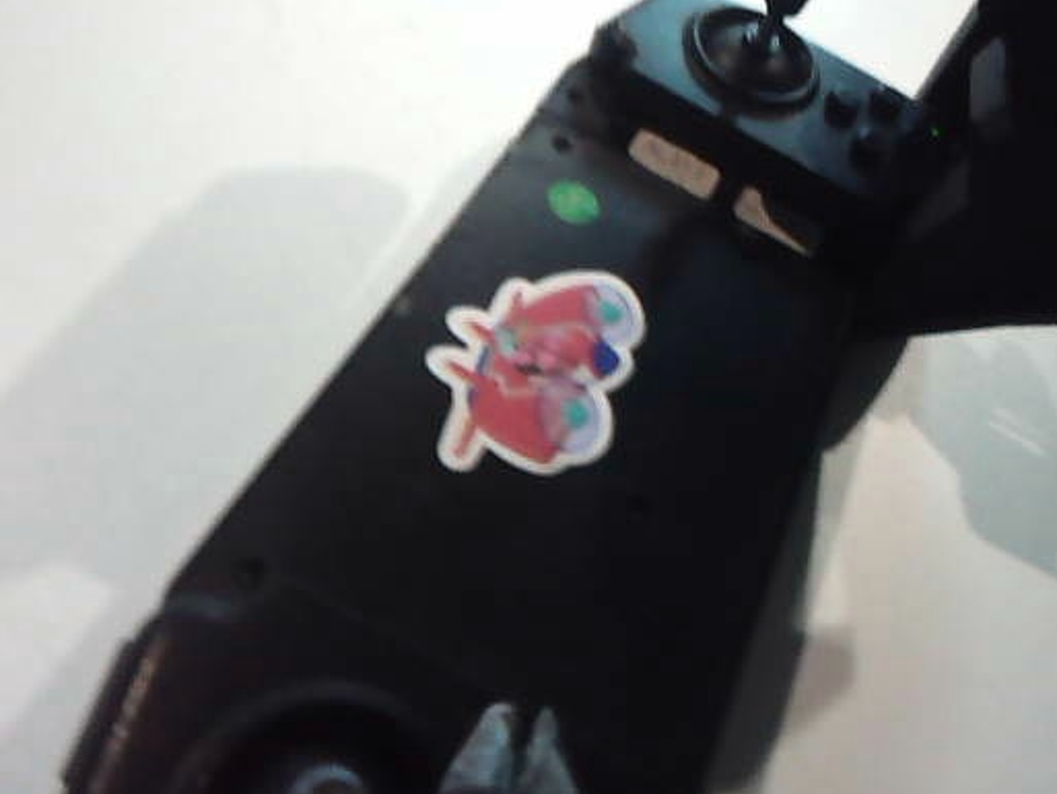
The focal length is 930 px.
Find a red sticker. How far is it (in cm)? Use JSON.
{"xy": [536, 370], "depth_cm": 16.2}
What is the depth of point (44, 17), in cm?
19.5
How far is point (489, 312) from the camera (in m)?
0.165
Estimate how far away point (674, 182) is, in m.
0.195
